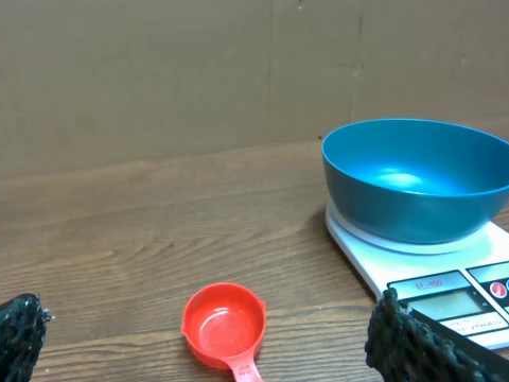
### distance gripper fingertips→the scoop @ column 224, row 314? Measure in inches. A rough figure will do.
8 inches, roughly.

### Is the white scale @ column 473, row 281 positioned to the left or right of the gripper in this frame?
It's right for the white scale.

### If you want to line up with the blue bowl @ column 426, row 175, is it a left or a right move?
Easy: right.

### The white scale — how far ahead of the fingertips along the approach axis? Measure in inches. A rough figure will do.
Around 6 inches to go.

